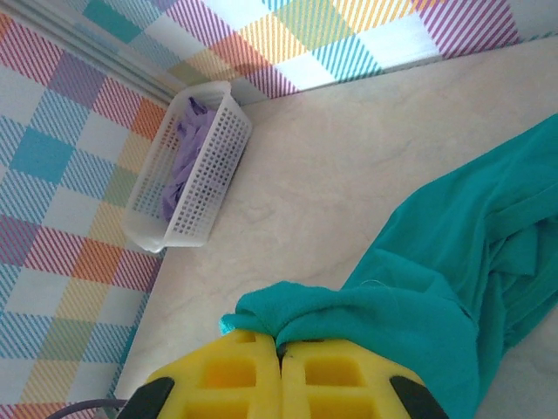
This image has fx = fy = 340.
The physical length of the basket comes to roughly 34.1 cm.
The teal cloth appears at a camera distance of 29.9 cm.
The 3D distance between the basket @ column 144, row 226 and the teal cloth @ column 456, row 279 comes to 66.2 cm.
